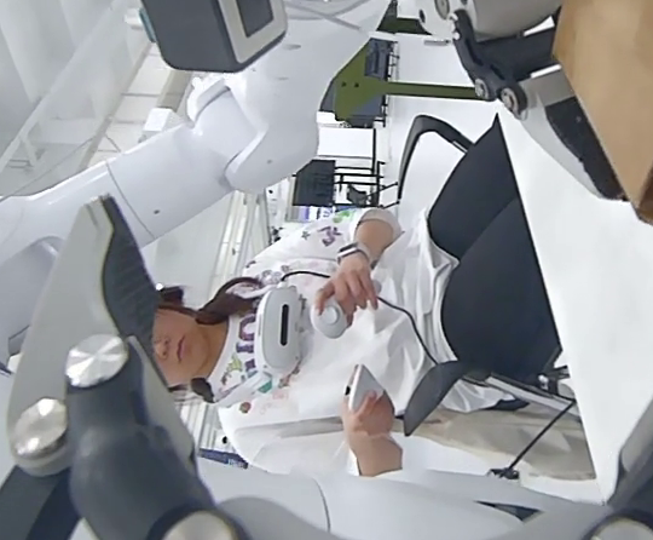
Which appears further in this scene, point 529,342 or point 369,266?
point 369,266

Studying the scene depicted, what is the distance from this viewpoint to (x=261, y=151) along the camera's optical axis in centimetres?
54.2

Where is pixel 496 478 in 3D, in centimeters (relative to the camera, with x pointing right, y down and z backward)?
(17.3, 21.1, -60.9)

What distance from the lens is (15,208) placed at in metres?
0.56

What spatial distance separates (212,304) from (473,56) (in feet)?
3.33

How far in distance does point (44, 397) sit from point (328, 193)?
490.3 centimetres

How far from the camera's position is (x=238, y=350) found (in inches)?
44.00

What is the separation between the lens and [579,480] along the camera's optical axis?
0.97 metres

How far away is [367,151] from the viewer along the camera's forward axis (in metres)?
4.84

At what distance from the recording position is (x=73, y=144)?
17.940 ft

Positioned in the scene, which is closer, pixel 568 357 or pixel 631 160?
pixel 631 160

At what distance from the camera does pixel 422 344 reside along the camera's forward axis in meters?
0.98

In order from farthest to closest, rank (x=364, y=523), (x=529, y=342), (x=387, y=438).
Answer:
(x=387, y=438) → (x=529, y=342) → (x=364, y=523)

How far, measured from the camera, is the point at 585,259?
36.1cm

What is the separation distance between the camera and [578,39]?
0.15 metres

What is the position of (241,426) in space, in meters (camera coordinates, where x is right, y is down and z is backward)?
(-0.141, 0.262, -1.112)

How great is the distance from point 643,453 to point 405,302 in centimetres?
94.7

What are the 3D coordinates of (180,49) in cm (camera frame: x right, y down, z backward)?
(-4.7, -7.1, -18.6)

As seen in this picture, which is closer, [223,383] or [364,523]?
[364,523]

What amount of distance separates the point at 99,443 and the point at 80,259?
0.122ft

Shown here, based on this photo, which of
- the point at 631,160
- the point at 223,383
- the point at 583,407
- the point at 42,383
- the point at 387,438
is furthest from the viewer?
the point at 223,383

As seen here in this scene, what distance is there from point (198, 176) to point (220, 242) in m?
5.05

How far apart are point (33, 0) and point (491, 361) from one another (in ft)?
17.88
